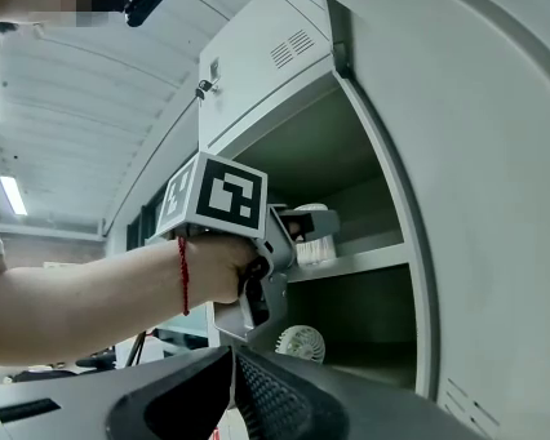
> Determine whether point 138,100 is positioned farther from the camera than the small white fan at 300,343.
yes
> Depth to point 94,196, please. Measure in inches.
The depth is 92.0 inches.
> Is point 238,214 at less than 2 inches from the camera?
no
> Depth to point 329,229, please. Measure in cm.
Point 329,229 sits about 22.8 centimeters away.
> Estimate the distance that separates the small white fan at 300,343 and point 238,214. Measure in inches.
I get 6.9 inches.
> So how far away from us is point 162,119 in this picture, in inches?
The camera is 66.2 inches from point 162,119.
